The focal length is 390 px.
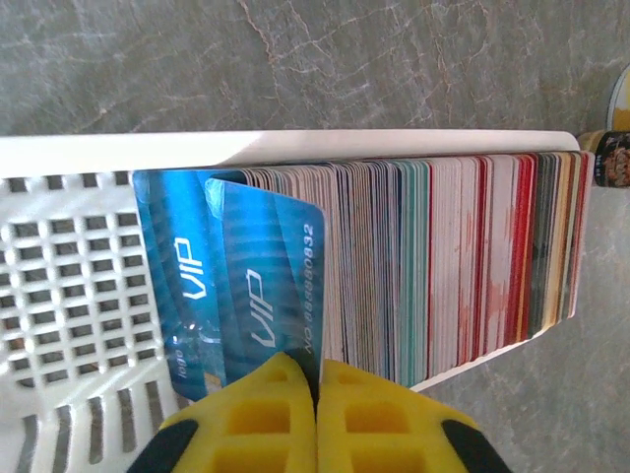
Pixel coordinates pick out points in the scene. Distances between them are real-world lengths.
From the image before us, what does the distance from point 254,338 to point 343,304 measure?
0.032 meters

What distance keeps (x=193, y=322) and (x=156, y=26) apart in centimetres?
10.1

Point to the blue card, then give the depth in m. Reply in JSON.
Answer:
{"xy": [264, 287], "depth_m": 0.092}

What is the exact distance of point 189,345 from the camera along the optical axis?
0.139 metres

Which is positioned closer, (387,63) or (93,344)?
(93,344)

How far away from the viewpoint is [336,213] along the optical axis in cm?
11.4

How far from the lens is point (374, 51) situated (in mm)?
170

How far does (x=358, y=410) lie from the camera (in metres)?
0.072

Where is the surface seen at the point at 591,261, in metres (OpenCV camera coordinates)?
(0.215, 0.022, 0.301)

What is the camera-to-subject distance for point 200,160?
10.3cm

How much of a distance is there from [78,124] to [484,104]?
193mm

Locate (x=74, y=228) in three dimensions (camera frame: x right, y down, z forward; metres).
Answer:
(-0.080, -0.002, 0.125)

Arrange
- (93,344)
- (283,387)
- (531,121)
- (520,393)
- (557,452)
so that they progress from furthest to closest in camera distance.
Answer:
(557,452) > (520,393) > (531,121) > (93,344) > (283,387)

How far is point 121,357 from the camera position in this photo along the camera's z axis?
14.1 centimetres

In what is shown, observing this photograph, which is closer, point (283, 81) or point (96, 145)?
point (96, 145)

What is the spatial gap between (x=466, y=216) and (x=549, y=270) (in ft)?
0.223

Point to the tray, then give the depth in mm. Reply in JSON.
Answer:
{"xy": [69, 287], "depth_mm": 128}

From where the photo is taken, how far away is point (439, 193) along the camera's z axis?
134 mm

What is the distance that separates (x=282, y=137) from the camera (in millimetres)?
113
